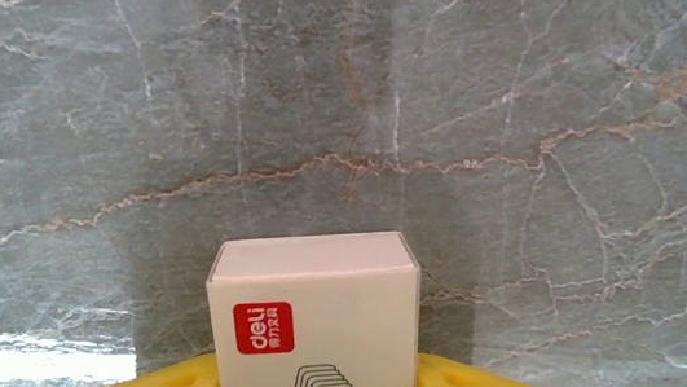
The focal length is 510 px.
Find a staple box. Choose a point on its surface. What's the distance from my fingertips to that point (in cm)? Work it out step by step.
Where the fingertips would meet: at (321, 376), depth ≈ 9.3 cm
Staple box: at (315, 373), depth ≈ 7.7 cm
Ahead = object depth − fingertip depth = 7.7 − 9.3 = -1.6 cm
Right of the fingertips ≈ -0.1 cm
Down from the fingertips ≈ -0.7 cm
Distance = √(ahead² + right² + down²) = √((-1.6)² + (-0.1)² + (-0.7)²) = 1.7 cm
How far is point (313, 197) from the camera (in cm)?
8.5
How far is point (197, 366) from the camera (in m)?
0.083
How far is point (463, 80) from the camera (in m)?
0.080
